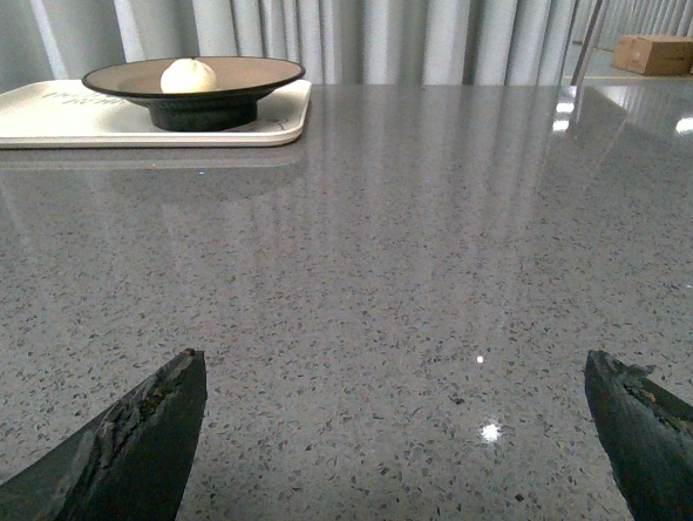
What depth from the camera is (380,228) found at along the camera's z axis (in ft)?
0.993

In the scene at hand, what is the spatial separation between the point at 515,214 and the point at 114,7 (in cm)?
68.2

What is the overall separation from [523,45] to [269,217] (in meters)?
0.553

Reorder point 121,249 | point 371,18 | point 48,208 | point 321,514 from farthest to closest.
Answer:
1. point 371,18
2. point 48,208
3. point 121,249
4. point 321,514

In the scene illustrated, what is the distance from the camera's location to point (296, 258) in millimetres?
270

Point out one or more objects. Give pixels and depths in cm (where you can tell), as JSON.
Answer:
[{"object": "cream-white tray", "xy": [42, 113], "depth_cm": 53.0}, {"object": "black-rimmed brown plate", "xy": [252, 74]}, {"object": "cardboard box", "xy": [658, 53]}, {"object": "off-white bun", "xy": [188, 74], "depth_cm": 45.7}]

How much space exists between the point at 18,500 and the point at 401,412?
13.2cm

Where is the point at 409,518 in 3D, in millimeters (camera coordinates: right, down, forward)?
(19, 78, 140)

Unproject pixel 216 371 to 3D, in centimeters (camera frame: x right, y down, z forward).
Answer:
(-5.3, 4.6, 19.2)

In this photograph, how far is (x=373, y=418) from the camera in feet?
0.563

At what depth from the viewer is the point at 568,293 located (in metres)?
0.239

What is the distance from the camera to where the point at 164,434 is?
83 millimetres

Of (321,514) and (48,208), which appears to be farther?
(48,208)

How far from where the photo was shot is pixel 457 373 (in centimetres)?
19.1

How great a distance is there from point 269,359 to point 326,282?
0.063 metres

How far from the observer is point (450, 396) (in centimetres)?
18.0

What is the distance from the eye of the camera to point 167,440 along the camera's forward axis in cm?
8.4

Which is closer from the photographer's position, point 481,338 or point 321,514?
point 321,514
